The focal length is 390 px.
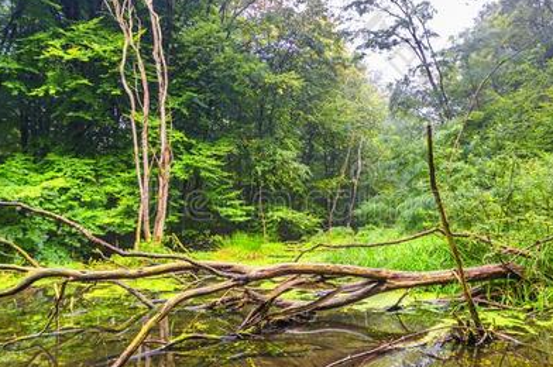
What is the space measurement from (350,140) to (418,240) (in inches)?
317

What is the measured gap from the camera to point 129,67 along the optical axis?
8665mm

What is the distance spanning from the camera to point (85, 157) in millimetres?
8569

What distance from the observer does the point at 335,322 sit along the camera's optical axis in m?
2.83

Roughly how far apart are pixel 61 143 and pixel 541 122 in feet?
31.7

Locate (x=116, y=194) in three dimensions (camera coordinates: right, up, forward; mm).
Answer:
(-3059, -207, 7566)

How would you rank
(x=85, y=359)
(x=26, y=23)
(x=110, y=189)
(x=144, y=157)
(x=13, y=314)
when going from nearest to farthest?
(x=85, y=359)
(x=13, y=314)
(x=144, y=157)
(x=110, y=189)
(x=26, y=23)

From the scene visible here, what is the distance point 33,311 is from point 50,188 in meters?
4.00

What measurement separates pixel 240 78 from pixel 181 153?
7.82 ft

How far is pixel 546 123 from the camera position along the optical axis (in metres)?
6.59

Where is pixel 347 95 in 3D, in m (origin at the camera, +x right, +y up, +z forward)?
(2.58, 3.17, 14.00)

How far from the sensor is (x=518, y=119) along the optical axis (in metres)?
7.91

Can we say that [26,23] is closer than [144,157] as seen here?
No

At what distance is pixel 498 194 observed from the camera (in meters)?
3.53

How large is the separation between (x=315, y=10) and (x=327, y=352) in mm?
10537

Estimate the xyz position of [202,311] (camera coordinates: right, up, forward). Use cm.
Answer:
(-54, -94, 287)

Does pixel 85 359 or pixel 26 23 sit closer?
pixel 85 359

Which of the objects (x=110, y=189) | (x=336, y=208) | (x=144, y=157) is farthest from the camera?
(x=336, y=208)

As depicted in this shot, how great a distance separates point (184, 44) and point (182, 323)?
7.95 meters

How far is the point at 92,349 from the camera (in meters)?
2.33

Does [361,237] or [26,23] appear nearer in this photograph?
[361,237]

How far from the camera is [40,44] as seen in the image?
8434mm

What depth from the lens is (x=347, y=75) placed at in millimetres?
14207
